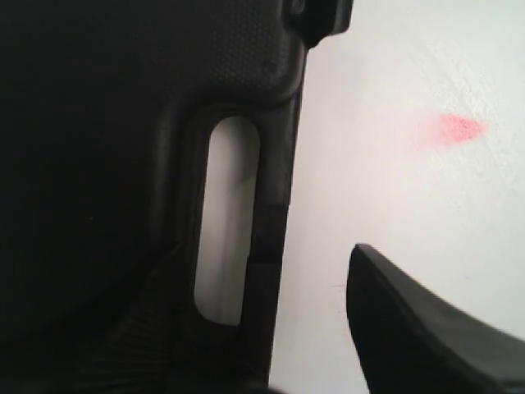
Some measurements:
**Operator question: is the case at pixel column 99, row 123 to the gripper's left in this view?
A) No
B) Yes**
B

**find the forward offset of the case at pixel column 99, row 123 from the fingertips along the gripper's axis
A) 0.9cm
B) 1.9cm
C) 3.8cm**
C

**From the end effector's own viewpoint, up or down to point at the case at pixel column 99, row 123?
A) up
B) down**
A

